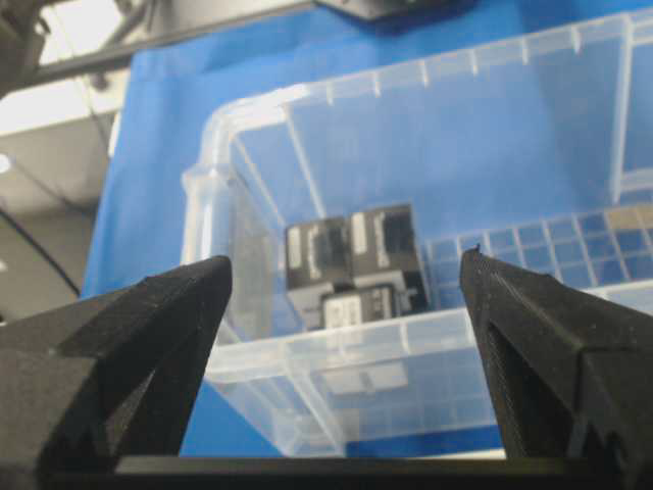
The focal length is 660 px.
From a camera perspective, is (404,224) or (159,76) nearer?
(404,224)

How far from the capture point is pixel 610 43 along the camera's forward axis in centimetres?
40.7

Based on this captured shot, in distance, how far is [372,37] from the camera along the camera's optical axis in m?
0.693

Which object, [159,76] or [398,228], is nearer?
[398,228]

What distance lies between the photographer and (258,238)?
472 millimetres

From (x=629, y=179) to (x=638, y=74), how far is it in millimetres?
96

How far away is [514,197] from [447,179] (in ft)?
0.190

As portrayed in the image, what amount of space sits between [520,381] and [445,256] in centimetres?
39.4

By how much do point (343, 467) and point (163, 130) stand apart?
67.4 centimetres

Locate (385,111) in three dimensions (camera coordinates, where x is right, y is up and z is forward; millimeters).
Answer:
(43, 97, 450)

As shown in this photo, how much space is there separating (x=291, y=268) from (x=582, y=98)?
0.749 feet

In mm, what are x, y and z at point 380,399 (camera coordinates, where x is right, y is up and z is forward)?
(34, -86, 395)

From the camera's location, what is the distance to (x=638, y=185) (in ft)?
1.626

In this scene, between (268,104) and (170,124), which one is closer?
(268,104)

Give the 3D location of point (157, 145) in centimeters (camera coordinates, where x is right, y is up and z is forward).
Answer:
(-17.3, 11.4, 69.6)

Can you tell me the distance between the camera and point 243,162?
1.539ft

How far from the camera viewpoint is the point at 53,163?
3.151 ft

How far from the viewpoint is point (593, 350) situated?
8.8cm

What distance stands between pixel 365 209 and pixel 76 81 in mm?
531

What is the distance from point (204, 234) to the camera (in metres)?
0.393

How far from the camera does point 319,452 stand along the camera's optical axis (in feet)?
1.432
